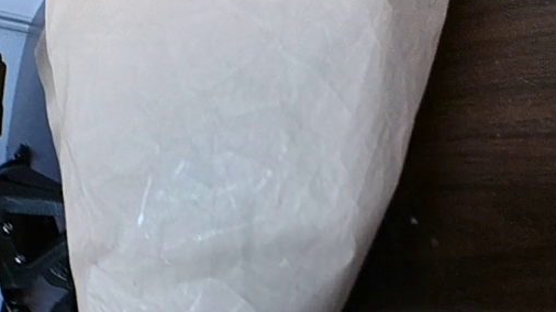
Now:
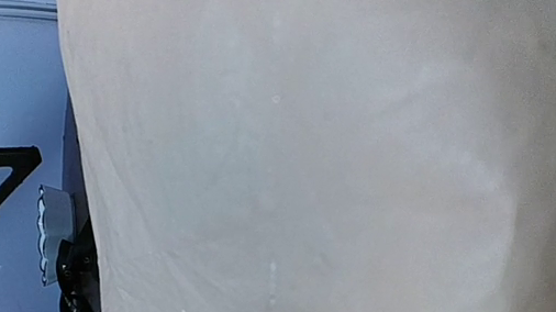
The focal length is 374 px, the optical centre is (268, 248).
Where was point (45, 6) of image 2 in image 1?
[0, 12]
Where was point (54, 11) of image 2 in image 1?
[7, 19]
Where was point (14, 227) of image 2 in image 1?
out of view
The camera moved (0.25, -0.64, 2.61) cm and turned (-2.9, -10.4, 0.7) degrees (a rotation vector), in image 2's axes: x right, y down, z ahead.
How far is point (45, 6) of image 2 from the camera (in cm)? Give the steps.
Match in image 1: (0, 12)
Lens distortion: too large to triangulate
Depth by eye ≈ 55.0 cm
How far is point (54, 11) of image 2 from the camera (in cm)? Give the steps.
Match in image 1: (7, 19)
Lens distortion: too large to triangulate
Depth by eye ≈ 57.1 cm
